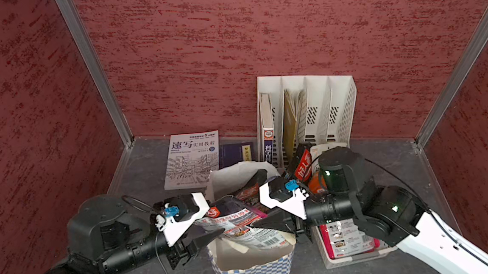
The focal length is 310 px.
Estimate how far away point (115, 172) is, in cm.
118.8
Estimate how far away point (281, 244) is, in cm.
64.2
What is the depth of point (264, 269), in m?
0.657
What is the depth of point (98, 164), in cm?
106.1
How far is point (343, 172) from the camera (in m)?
0.473
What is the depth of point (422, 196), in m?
1.072
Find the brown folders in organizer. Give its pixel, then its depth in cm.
(294, 113), 98.6 cm
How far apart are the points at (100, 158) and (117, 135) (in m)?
0.170
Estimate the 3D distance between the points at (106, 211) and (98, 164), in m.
0.760
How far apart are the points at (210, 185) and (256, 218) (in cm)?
28.4
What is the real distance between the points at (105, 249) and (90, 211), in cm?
5.4
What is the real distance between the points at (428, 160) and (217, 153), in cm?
84.1
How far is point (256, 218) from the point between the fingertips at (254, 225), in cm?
2.3
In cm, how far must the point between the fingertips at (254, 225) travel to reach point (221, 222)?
6.4
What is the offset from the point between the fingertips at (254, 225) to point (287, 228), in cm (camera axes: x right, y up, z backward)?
6.0, 0.1, 3.2
